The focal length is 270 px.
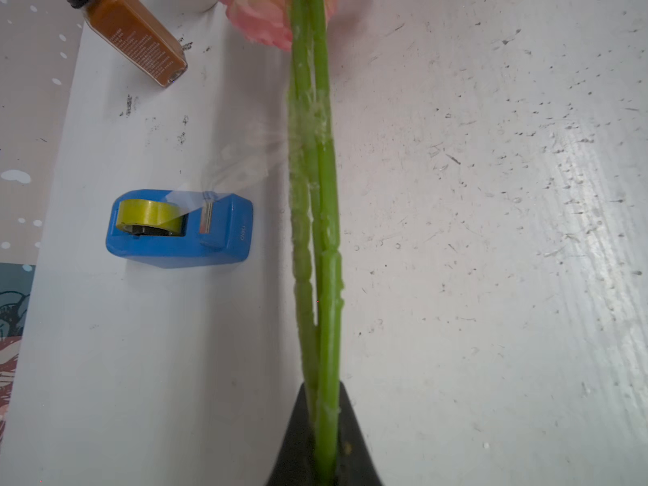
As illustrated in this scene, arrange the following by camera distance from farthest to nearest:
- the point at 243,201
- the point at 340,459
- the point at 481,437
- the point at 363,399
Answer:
1. the point at 243,201
2. the point at 363,399
3. the point at 481,437
4. the point at 340,459

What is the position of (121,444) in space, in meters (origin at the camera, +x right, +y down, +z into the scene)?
(-0.181, 0.168, 0.243)

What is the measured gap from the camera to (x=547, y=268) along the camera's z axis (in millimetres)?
158

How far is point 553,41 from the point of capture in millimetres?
180

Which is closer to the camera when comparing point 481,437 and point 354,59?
point 481,437

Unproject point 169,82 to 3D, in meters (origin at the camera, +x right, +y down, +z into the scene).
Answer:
(-0.184, -0.179, 0.318)

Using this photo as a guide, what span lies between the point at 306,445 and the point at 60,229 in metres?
0.439

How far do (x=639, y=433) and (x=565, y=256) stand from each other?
0.082 m

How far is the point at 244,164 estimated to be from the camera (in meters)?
0.255

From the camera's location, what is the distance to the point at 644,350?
0.453 feet

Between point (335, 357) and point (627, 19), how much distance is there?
0.854 feet

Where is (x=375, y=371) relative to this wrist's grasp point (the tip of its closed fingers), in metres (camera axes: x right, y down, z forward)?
(0.034, 0.030, 0.084)

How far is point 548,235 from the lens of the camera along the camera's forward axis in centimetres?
16.1

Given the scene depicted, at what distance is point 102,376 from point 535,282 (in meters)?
0.371

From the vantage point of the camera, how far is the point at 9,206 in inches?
14.30

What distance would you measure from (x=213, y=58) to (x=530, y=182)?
0.327m

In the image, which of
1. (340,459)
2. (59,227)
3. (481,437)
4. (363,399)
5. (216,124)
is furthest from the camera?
(59,227)

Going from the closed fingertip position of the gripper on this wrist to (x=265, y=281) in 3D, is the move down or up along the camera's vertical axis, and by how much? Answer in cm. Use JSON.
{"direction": "up", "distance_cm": 2.0}

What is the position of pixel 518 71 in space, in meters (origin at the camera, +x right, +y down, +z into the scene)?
(0.131, -0.108, 0.184)

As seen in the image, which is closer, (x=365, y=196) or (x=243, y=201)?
(x=365, y=196)

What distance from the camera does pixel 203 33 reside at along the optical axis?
31.7 centimetres

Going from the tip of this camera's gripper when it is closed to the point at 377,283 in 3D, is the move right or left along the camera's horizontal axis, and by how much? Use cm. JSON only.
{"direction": "right", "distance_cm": 3.8}

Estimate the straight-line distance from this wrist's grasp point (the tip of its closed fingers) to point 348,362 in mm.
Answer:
97

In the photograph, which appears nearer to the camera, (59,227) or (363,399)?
(363,399)

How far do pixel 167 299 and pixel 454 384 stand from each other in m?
0.246

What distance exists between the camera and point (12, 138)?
0.374 m

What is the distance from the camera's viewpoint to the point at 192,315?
9.55 inches
